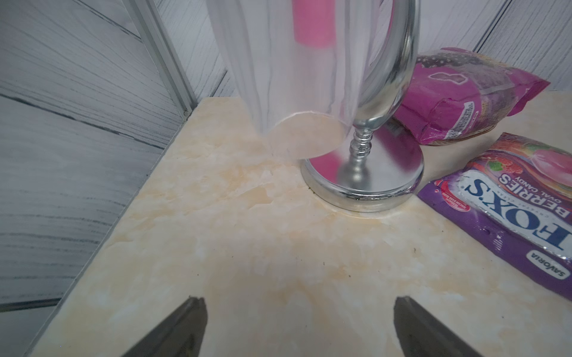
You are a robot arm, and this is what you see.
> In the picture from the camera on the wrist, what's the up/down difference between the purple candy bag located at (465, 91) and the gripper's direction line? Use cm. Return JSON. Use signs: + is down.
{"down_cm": -7.5}
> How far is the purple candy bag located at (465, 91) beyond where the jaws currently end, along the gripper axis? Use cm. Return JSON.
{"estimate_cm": 18.2}
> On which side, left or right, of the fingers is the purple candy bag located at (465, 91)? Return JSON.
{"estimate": "right"}
